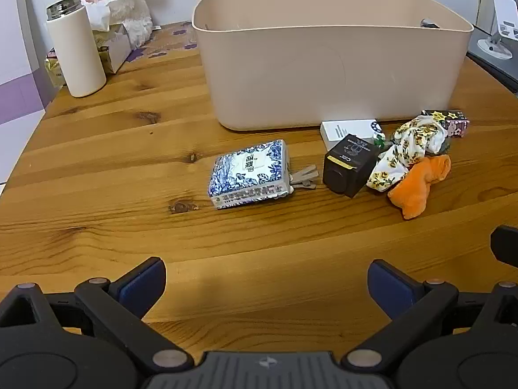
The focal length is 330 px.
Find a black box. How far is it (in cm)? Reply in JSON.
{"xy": [351, 164], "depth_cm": 25.9}
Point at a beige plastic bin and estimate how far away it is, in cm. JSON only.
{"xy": [330, 66], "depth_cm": 28.3}
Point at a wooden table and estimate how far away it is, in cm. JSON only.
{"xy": [112, 141], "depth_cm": 35.6}
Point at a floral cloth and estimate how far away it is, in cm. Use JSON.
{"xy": [410, 148], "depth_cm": 25.0}
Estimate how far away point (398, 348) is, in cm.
6.3
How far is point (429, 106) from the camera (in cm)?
32.8
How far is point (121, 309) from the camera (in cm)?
7.8
